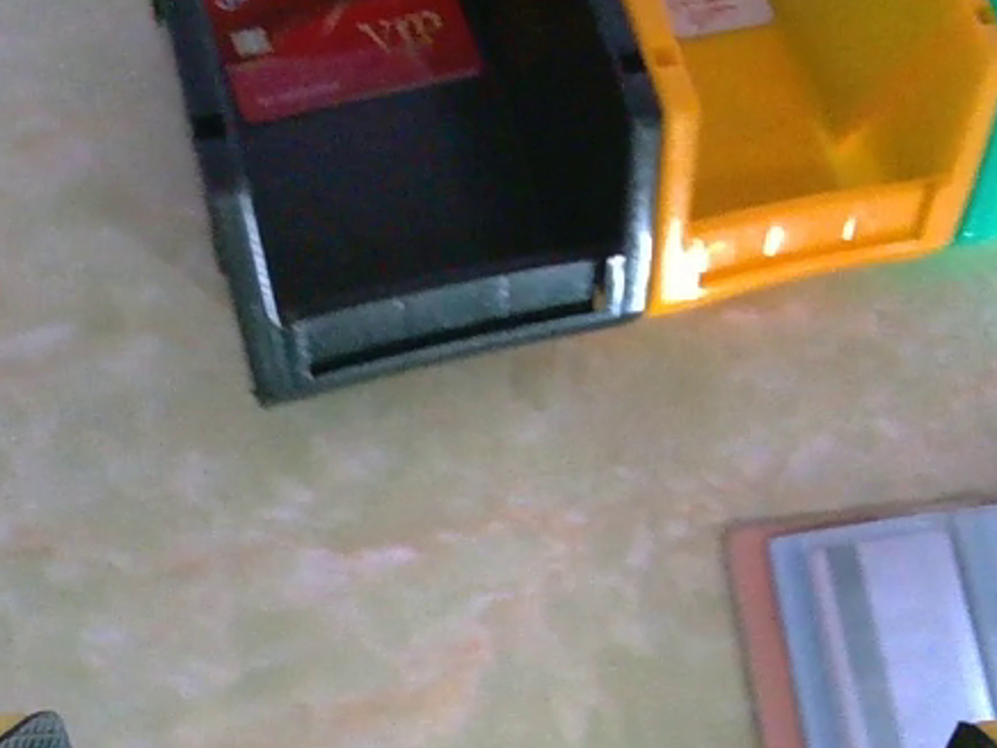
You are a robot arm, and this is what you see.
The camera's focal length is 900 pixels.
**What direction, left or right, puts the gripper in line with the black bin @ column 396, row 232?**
From what I can see, left.

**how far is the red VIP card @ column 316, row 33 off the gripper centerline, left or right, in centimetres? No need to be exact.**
Approximately 7cm left.

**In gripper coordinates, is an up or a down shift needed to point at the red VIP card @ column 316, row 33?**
It's up in the gripper's frame.

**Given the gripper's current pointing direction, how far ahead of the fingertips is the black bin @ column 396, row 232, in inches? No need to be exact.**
Close to 9in.

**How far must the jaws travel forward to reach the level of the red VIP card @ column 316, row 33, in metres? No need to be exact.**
Estimated 0.26m.

